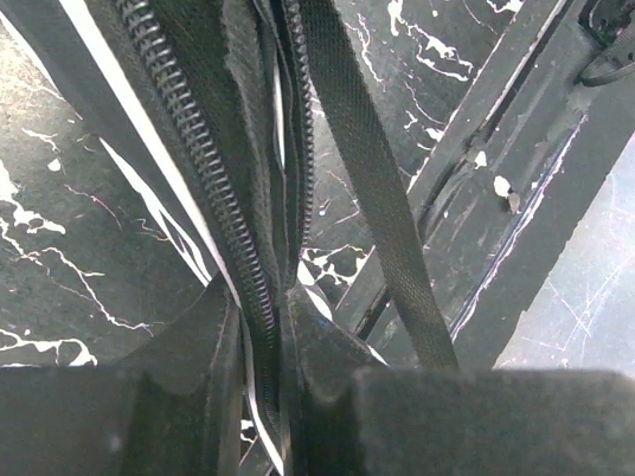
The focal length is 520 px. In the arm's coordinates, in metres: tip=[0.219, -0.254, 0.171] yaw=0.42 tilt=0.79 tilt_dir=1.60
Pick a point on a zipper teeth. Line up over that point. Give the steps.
Zipper teeth: at (219, 197)
Spot straight below the gripper: (167, 205)
Error right in the image ≈ -0.026 m (measured in the arm's xy plane; from this camera angle, the point appears right of the landing spot)
Error up in the image ≈ 0.030 m
Image right, in the arm's axes = (cos(yaw), sin(yaw)) = (cos(0.42), sin(0.42)) = (0.913, 0.408)
Image up, in the arm's axes = (-sin(yaw), cos(yaw)) = (-0.408, 0.913)
Move = error right × image right + error up × image up = -0.026 × (0.913, 0.408) + 0.030 × (-0.408, 0.913) = (-0.036, 0.017) m
New position = tip + move = (0.219, -0.254) + (-0.036, 0.017) = (0.183, -0.237) m
Distance to move = √((-0.036)² + 0.017²) = 0.040 m
Lined up already (within 0.02 m)? 0.040 ≥ 0.02, so no
